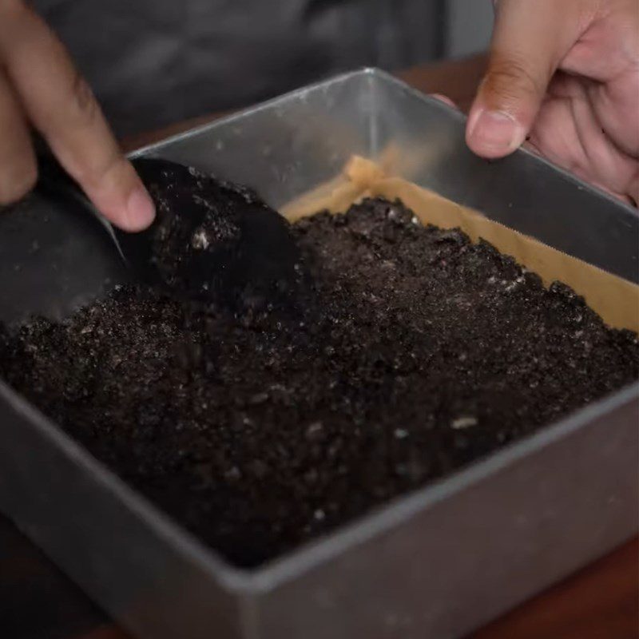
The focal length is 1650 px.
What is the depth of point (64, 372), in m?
0.539
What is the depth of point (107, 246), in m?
0.578
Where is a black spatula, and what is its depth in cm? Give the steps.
Location: (200, 236)
Endpoints: (40, 168), (299, 279)
Apparent size = sqrt((299 - 40)**2 + (279 - 168)**2) = 282 px
Actual size ~ 9.5 cm
Depth = focal length * actual size / apparent size = 1650 * 9.5 / 282 = 55.6 cm
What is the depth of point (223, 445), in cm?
49.0
